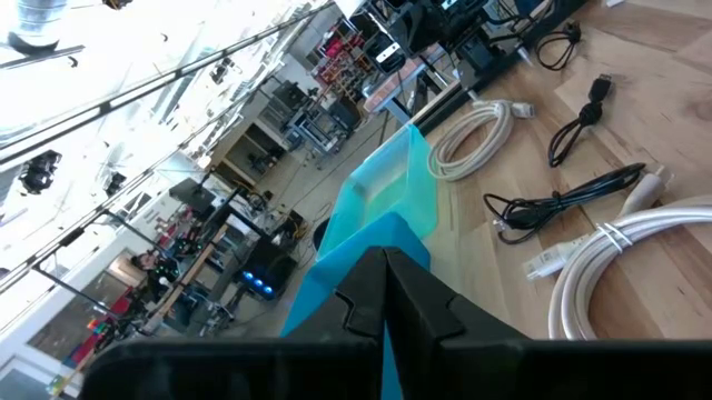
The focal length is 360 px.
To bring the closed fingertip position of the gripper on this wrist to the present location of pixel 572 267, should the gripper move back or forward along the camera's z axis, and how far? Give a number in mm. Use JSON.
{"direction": "forward", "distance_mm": 147}

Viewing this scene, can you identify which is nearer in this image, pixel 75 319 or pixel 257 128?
pixel 75 319

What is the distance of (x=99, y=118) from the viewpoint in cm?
376.4

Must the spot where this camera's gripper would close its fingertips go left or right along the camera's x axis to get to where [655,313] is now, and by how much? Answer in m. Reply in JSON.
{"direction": "right", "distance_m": 0.170}

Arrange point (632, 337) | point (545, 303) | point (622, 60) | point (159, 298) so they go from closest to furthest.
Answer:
point (632, 337) < point (545, 303) < point (622, 60) < point (159, 298)

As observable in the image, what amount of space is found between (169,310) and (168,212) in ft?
4.50

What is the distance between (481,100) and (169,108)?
195.65 inches

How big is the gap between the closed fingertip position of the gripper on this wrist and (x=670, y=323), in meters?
0.20

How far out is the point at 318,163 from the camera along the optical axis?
17.888 ft

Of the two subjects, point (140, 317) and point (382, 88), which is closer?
point (382, 88)

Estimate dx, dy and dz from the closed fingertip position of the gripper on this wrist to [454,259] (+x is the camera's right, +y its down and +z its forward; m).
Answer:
(0.098, 0.044, 0.296)

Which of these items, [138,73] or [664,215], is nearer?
[664,215]

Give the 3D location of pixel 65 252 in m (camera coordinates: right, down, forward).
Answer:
(-3.019, 0.513, 3.665)

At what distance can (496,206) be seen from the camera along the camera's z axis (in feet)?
1.34

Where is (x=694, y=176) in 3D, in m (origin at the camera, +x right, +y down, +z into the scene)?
(0.238, -0.019, 0.252)

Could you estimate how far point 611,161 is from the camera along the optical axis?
1.050 ft

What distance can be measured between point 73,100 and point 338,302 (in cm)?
467.0

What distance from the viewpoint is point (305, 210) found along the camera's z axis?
15.936ft

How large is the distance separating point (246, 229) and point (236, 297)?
717 millimetres

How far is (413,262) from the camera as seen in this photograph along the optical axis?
3.49 inches

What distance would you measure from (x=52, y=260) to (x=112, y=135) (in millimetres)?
1614

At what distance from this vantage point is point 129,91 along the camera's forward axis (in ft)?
13.22

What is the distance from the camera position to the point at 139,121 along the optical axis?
4.53 m

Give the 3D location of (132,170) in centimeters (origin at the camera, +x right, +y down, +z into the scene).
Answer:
(-282.4, -40.8, 447.8)

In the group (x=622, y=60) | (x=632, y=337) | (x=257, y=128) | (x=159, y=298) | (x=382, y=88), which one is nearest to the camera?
(x=632, y=337)

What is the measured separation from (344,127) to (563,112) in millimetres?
4955

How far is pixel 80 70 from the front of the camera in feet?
11.43
